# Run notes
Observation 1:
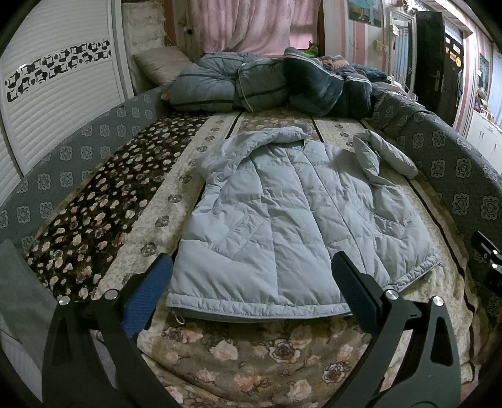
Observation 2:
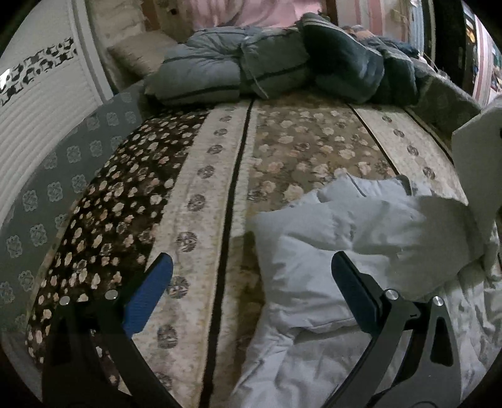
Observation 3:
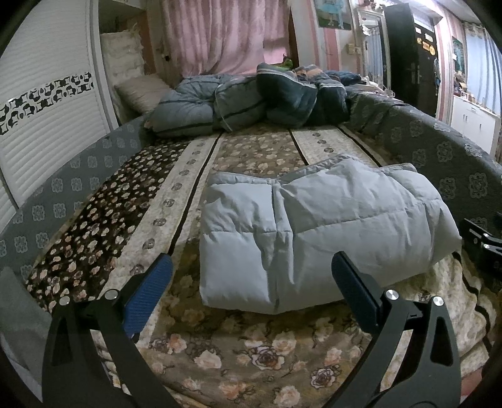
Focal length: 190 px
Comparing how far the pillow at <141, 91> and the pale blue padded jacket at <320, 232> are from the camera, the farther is the pillow.
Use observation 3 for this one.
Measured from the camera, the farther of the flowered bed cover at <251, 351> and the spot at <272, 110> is the spot at <272, 110>.
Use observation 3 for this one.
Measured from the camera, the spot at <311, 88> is 998 millimetres away.
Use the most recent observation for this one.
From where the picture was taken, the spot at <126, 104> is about 1413 millimetres away.
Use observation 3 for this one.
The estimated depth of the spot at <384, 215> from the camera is 270 millimetres.
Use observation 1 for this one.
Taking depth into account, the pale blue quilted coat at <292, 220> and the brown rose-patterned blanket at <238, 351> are 278 millimetres apart.
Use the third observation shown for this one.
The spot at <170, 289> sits 349 millimetres from the camera.
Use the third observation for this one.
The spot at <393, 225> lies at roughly 260 millimetres from the camera.
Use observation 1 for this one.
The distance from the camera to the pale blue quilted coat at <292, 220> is 402 millimetres.
